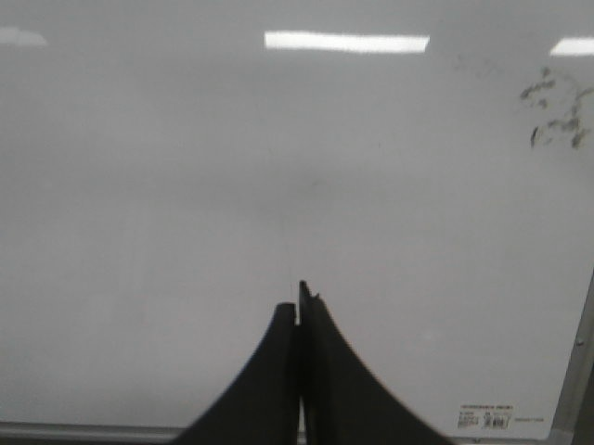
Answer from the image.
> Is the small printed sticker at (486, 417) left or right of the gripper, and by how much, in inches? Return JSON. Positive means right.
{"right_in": 6.6}
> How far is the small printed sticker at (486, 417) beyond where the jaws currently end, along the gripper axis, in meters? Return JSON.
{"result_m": 0.214}
